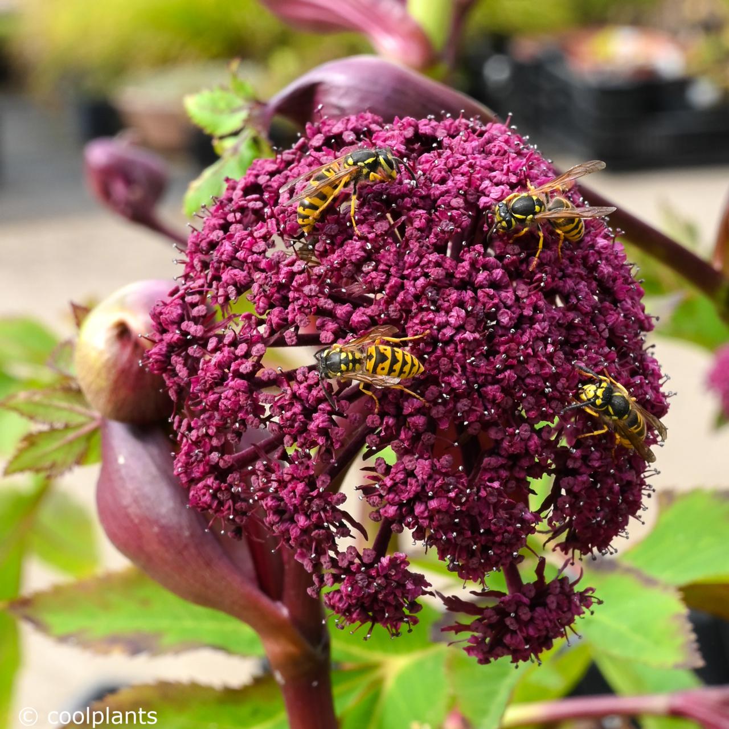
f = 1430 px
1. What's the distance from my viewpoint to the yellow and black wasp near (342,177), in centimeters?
18.9 cm.
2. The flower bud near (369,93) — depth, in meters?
0.221 m.
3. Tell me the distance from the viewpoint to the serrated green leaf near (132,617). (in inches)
10.2 in.
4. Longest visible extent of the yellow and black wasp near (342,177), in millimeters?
16 mm.
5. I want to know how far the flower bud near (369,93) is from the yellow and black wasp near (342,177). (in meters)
0.037 m.
